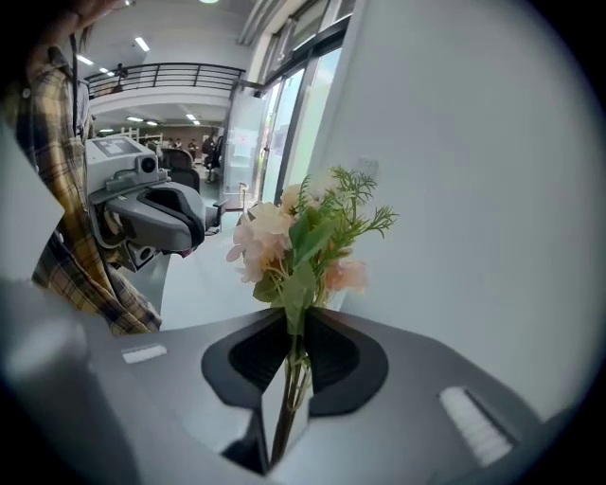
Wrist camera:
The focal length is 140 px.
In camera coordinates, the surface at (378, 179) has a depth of 49 centimetres.
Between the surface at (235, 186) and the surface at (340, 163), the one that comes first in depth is the surface at (340, 163).
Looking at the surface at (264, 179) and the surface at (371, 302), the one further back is the surface at (264, 179).
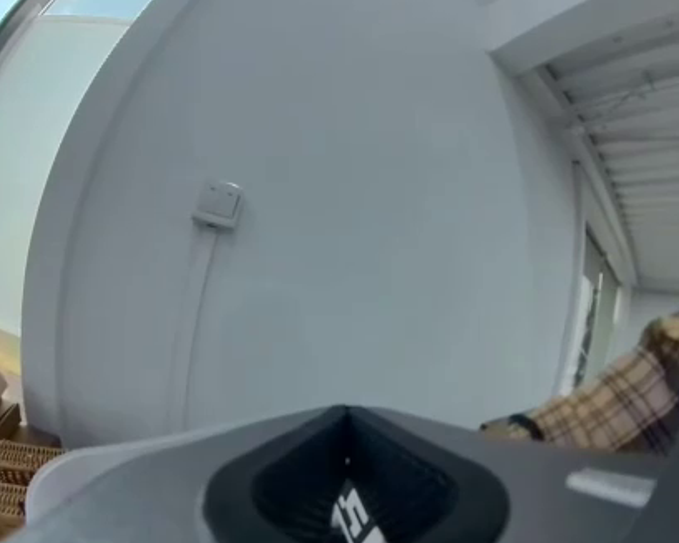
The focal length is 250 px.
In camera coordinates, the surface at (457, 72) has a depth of 79 centimetres.
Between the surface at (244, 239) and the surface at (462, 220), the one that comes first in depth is the surface at (244, 239).
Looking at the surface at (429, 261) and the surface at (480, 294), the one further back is the surface at (480, 294).
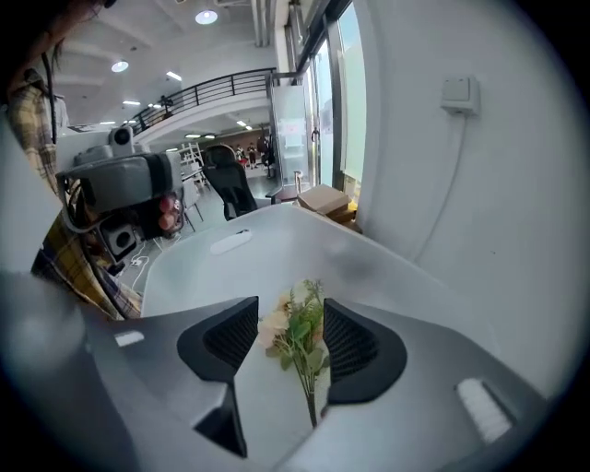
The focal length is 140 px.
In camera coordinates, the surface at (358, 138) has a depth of 102 centimetres.
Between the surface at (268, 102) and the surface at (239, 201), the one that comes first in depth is the surface at (239, 201).
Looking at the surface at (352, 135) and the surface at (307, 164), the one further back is the surface at (307, 164).
